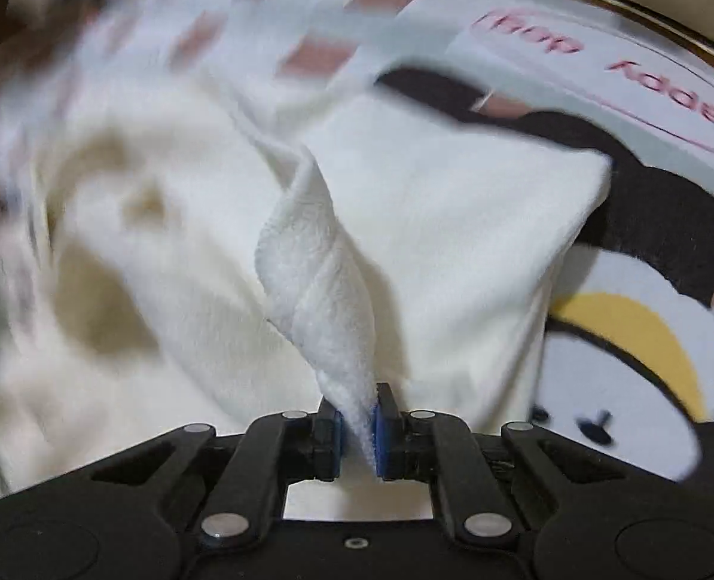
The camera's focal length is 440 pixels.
When pixel (x=699, y=145) and pixel (x=122, y=13) are compared by distance to the camera, the closer is pixel (x=699, y=145).
The estimated depth of pixel (x=675, y=233) from the camera is 23.0 centimetres.
Pixel (x=240, y=498) and pixel (x=352, y=69) differ in depth, and the closer of them is pixel (x=240, y=498).
The depth of pixel (x=200, y=54) is 45.6 centimetres.
Pixel (x=453, y=44) lies at roughly 34.0 centimetres from the camera.
The segment joining pixel (x=240, y=498) and pixel (x=453, y=44) has a length of 38.4 centimetres.
The actual distance between pixel (x=675, y=233) and pixel (x=200, y=54) is close to 50.7 centimetres.
